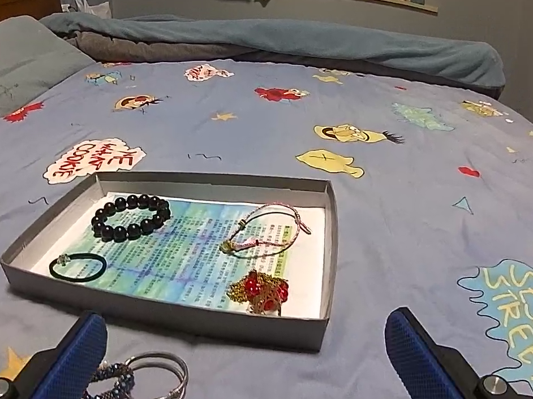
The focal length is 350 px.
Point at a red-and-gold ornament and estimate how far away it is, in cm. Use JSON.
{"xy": [261, 292], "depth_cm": 27.8}
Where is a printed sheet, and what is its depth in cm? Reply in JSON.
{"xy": [179, 255], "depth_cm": 32.7}
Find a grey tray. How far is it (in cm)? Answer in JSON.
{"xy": [157, 320], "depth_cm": 24.5}
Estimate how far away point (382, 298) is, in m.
0.27
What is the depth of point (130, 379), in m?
0.21
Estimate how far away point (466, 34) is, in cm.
175.0
